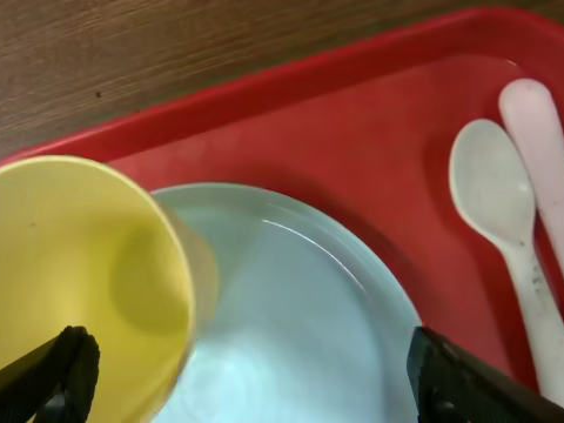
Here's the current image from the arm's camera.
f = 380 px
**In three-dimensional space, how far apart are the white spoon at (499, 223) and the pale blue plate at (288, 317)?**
99 mm

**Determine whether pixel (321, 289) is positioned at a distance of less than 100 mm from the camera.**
no

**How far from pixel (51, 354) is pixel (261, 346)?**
111 mm

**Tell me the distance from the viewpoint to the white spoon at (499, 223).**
166 mm

